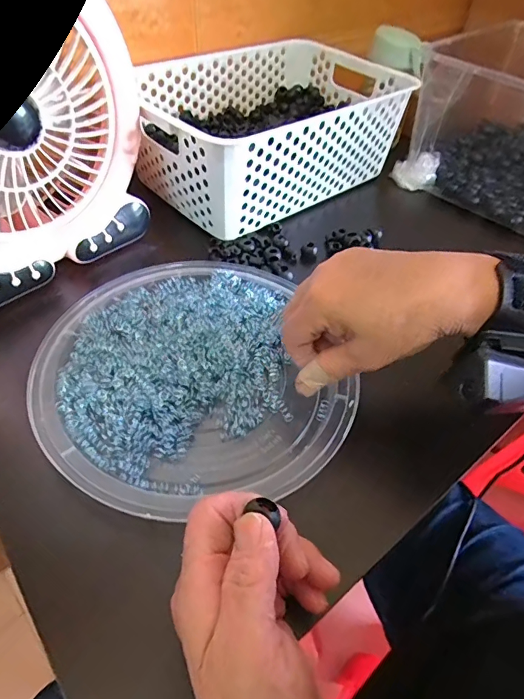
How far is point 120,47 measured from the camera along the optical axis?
1.235ft

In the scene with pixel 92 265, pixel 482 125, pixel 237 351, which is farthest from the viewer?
pixel 482 125

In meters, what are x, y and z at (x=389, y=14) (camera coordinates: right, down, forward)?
(0.228, -0.600, 0.790)

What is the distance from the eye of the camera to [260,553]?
18.8 cm

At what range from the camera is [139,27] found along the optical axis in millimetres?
472

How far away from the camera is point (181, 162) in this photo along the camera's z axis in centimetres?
42.5

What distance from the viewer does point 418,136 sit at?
22.13 inches

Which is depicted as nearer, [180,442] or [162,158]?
[180,442]

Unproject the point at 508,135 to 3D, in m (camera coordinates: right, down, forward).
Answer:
(0.363, -0.315, 0.648)

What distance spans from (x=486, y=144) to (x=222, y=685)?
2.299 ft

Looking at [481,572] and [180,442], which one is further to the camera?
[481,572]

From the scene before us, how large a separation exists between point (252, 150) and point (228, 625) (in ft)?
1.177

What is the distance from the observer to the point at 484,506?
0.520m

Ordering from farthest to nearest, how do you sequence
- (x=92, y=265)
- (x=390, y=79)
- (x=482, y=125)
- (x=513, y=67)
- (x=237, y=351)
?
1. (x=513, y=67)
2. (x=482, y=125)
3. (x=390, y=79)
4. (x=92, y=265)
5. (x=237, y=351)

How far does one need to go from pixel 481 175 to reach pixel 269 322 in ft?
1.329

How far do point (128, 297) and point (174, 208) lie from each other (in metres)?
0.163

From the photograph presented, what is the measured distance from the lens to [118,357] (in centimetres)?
33.3

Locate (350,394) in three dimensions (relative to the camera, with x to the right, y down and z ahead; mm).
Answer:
(66, 33, 326)

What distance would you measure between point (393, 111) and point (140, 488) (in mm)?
486

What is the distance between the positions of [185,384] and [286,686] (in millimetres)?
200

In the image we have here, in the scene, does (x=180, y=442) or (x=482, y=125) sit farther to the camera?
(x=482, y=125)

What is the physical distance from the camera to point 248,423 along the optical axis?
312mm

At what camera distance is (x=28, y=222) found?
36.9cm
